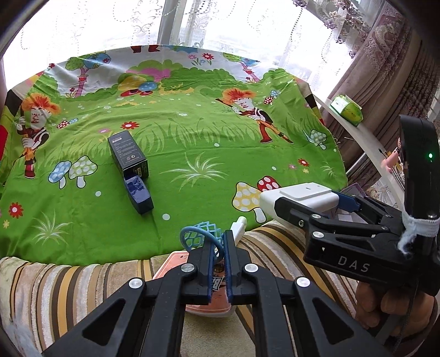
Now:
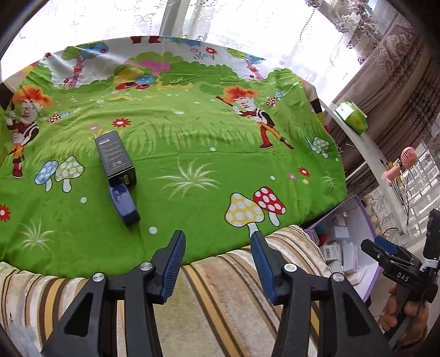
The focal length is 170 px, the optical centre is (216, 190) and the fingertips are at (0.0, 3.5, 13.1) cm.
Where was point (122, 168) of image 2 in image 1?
[136, 161]
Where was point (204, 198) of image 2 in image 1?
[212, 188]
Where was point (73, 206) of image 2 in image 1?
[88, 199]
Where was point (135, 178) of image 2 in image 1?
[147, 172]
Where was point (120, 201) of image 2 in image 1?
[135, 190]
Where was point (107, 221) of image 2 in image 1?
[122, 211]
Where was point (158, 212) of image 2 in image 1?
[170, 201]
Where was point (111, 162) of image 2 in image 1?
[125, 157]
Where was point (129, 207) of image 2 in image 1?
[144, 195]
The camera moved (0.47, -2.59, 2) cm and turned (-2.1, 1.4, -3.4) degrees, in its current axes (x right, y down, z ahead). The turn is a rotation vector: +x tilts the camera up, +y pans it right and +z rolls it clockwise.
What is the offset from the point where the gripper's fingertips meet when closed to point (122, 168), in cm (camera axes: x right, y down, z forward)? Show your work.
Match in image 1: (136, 161)
Lens distortion: large, but it mostly cancels out here
Corrected for the turn = (136, 161) rotated by (2.1, -1.4, 3.4) degrees = (132, 149)
Disparity in y = 149 − 168 = -19 px
Pixels from centre = 149 − 190 = -41 px
Depth = (focal length × move down − pixels from centre × move ahead) / disparity = (170 × (-2.59) − (-41) × 2) / (-19) = (-440.3 − (-82)) / (-19) = -358.3 / (-19) = 18.9 cm
Right of the camera ≈ -11.9 cm
Down from the camera ≈ -2.7 cm
Offset = (right, down, depth) − fingertips = (-11.9, -2.7, 18.9) − (0.0, 3.5, 13.1) = (-11.9, -6.2, 5.8) cm
Would closing now pinch that exact spot? no
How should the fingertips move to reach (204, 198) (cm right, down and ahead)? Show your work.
Match in image 1: (212, 188)
Lens distortion: small
Corrected for the turn = (212, 188) rotated by (2.1, -1.4, 3.4) degrees = (208, 181)
Disparity in y = 181 − 198 = -17 px
Pixels from centre = 181 − 190 = -9 px
Depth = (focal length × move down − pixels from centre × move ahead) / disparity = (170 × (-2.59) − (-9) × 2) / (-17) = (-440.3 − (-18)) / (-17) = -422.3 / (-17) = 24.8 cm
Right of the camera = (x − centre x) × depth / focal length = (204 − 216) × 24.8 / 170 = -1.8 cm
Down from the camera = (y − centre y) × depth / focal length = (198 − 190) × 24.8 / 170 = 1.2 cm
Offset = (right, down, depth) − fingertips = (-1.8, 1.2, 24.8) − (0.0, 3.5, 13.1) = (-1.8, -2.3, 11.7) cm
Would closing now pinch that exact spot? no
